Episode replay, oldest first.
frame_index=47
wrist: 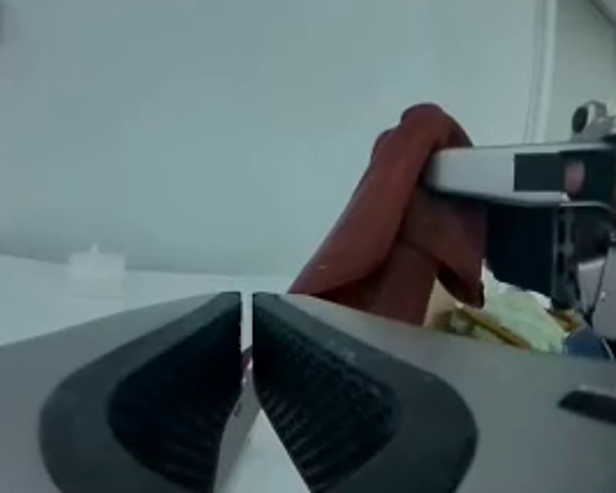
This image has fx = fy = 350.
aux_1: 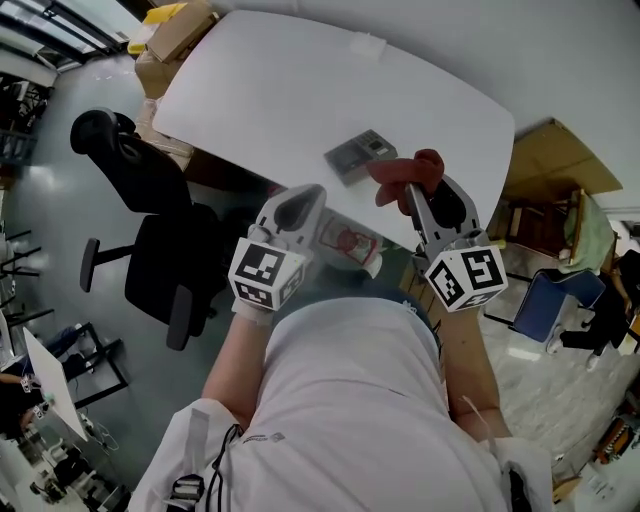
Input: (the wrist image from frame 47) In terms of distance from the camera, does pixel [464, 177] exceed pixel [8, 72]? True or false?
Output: False
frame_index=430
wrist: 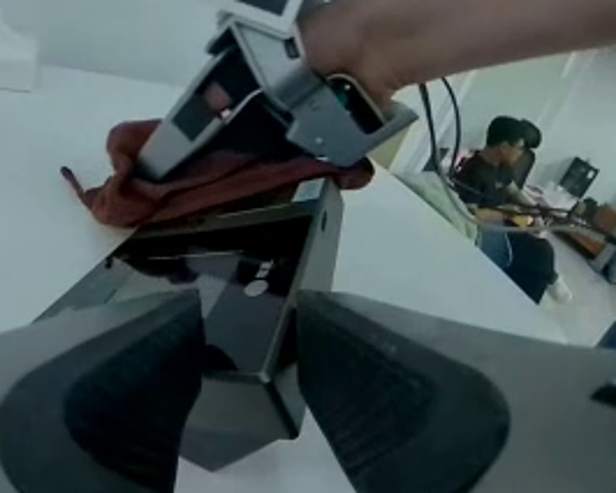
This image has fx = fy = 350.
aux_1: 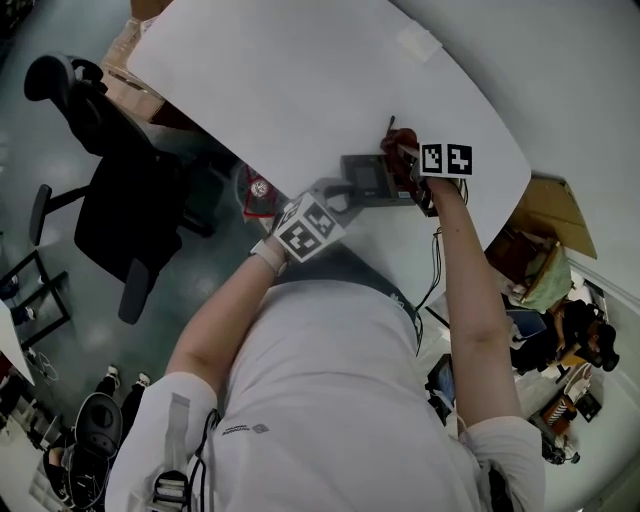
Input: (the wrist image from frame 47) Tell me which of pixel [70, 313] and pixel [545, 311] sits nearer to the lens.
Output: Pixel [70, 313]
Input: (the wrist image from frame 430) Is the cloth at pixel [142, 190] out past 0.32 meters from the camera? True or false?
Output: False
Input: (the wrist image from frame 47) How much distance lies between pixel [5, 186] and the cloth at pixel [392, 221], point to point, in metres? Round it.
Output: ~0.77 meters
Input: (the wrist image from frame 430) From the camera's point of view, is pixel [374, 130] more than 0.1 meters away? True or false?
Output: True
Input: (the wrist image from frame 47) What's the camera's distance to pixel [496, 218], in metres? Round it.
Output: ~0.23 meters
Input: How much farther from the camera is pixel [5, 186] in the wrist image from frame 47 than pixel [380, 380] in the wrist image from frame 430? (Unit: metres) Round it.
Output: 0.48 meters
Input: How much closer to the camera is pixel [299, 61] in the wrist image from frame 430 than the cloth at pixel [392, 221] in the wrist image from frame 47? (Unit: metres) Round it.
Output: 0.03 meters
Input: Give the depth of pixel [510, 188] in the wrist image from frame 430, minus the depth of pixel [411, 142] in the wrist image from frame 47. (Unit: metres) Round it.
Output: 1.76 meters
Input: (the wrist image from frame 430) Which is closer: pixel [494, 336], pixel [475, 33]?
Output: Pixel [494, 336]
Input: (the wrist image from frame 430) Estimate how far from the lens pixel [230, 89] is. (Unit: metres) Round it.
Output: ~0.19 meters
